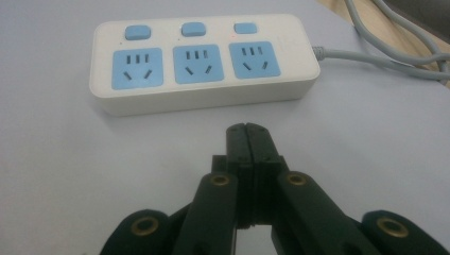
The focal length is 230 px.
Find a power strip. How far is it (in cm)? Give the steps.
Position in the image: (205, 61)
Edges: (91, 70), (314, 56)
Size in pixels = √((314 − 91)² + (70 − 56)²) = 223 px
Actual size ≈ 16.4 cm
Depth = focal length × actual size ÷ size in pixels = 230 × 16.4 ÷ 223 = 16.9 cm
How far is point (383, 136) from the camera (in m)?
0.192
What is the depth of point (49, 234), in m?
0.141
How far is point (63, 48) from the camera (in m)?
0.199
